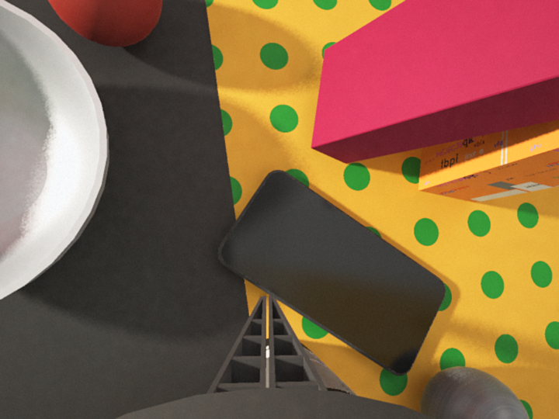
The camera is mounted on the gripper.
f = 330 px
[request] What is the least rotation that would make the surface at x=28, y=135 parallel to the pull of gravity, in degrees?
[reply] Approx. 87 deg
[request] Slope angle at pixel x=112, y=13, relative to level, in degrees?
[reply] Approx. 64 deg
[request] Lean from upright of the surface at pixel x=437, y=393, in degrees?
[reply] Approx. 1 deg
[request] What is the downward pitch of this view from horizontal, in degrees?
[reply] Approx. 76 deg
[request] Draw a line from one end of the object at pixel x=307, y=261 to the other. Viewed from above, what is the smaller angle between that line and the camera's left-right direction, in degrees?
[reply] Approx. 33 deg
